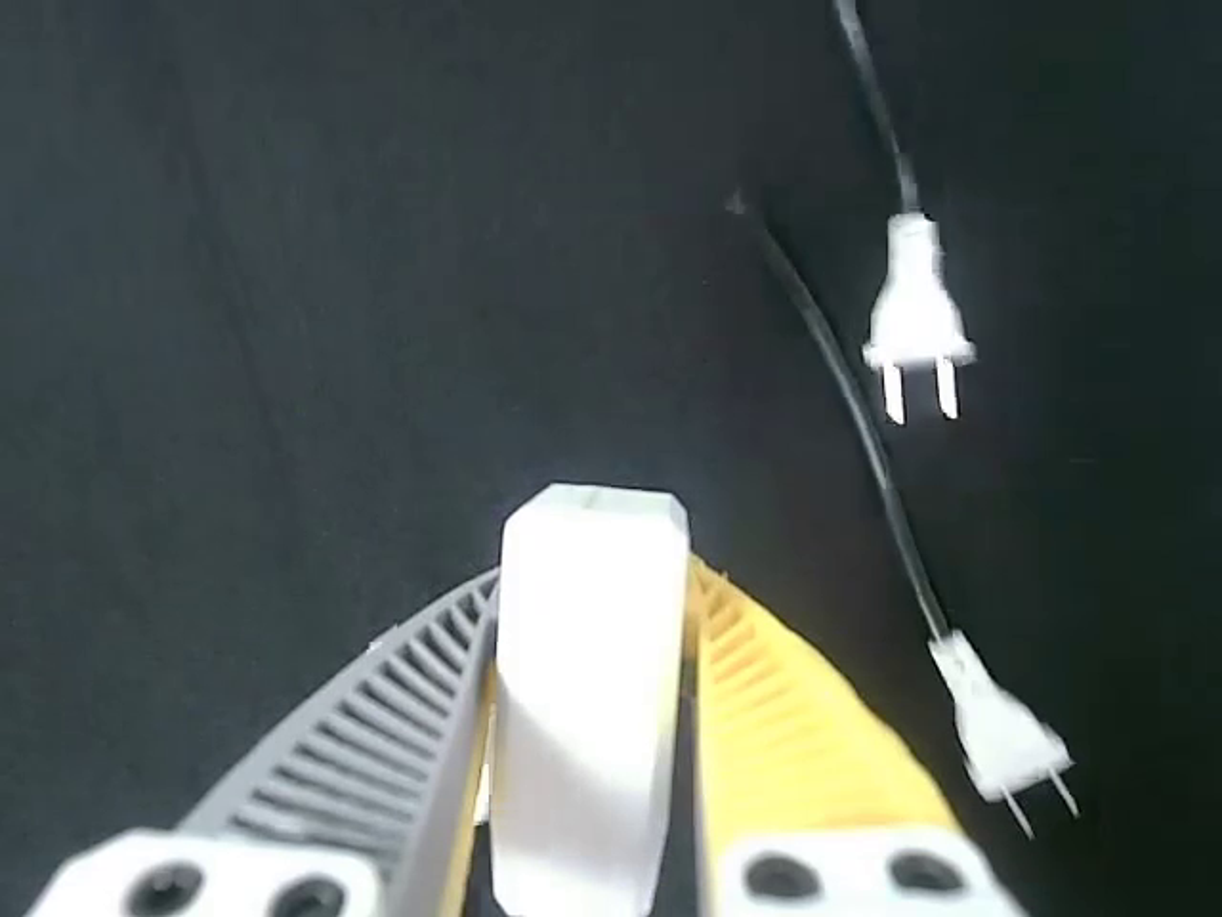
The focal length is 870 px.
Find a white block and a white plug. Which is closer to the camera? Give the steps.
White block: pixel (592, 554), depth ≈ 10.3 cm
White plug: pixel (913, 323), depth ≈ 21.2 cm
Depths: 10.3 < 21.2
Answer: white block
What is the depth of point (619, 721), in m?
0.105
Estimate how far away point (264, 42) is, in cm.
22.4
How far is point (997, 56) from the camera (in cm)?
20.9
